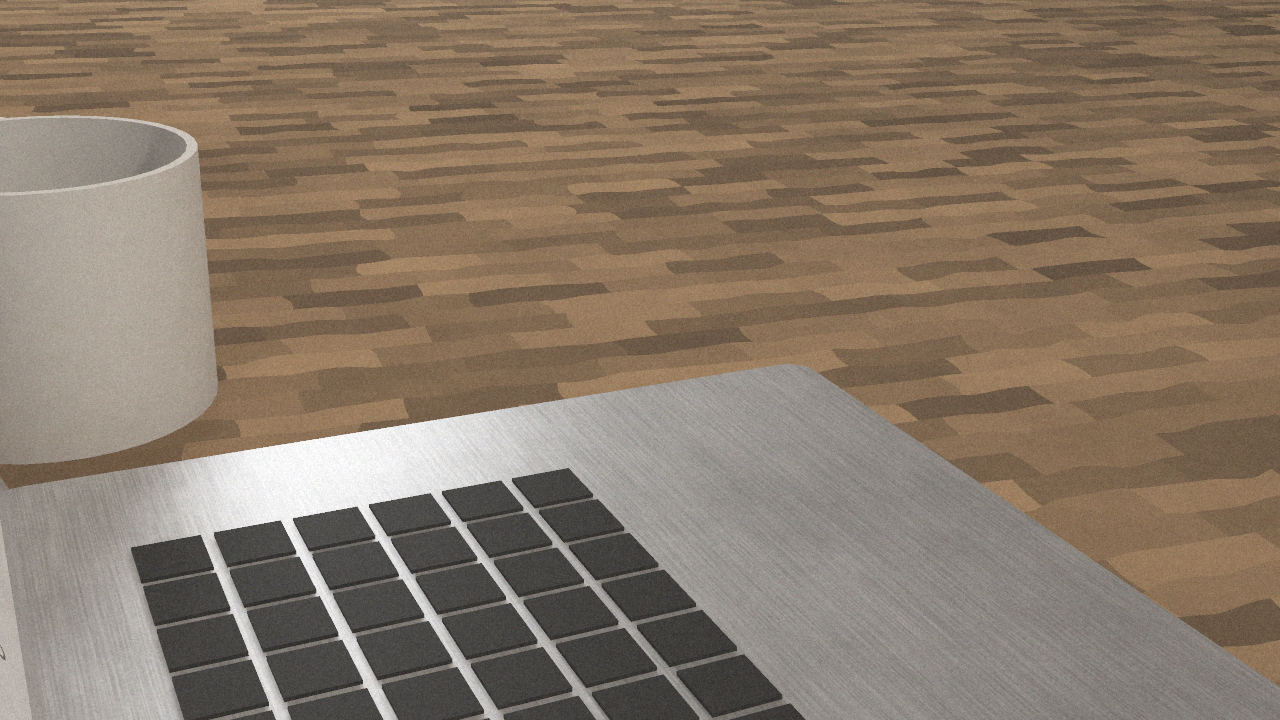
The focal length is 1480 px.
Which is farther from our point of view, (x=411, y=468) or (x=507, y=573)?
(x=411, y=468)

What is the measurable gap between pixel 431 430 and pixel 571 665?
12.2 cm

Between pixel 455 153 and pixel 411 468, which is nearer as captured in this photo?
pixel 411 468

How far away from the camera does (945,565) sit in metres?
0.352

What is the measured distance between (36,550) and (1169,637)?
258mm

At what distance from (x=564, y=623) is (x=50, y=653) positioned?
10.7cm

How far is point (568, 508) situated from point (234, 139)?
45.6cm

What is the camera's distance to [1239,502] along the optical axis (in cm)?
41.3

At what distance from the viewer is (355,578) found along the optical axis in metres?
0.337

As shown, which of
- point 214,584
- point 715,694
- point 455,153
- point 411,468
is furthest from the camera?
point 455,153

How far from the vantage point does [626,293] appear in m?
0.559

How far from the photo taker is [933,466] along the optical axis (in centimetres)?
40.1

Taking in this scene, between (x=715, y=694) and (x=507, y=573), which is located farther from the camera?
(x=507, y=573)

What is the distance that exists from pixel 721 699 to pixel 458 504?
0.101 m

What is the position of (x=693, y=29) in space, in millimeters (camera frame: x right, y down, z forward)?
(40, -246, 1104)

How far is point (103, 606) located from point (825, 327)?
0.285 meters

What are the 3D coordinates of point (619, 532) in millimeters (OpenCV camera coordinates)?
(-5, 42, 362)

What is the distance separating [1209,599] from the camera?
1.195 ft

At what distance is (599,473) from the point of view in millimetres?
392

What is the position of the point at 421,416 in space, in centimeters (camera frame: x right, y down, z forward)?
(-6.6, 1.7, 45.0)

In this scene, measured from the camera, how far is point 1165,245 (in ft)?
2.085

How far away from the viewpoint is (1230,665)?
1.037 ft

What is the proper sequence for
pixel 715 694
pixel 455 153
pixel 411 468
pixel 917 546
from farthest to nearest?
1. pixel 455 153
2. pixel 411 468
3. pixel 917 546
4. pixel 715 694
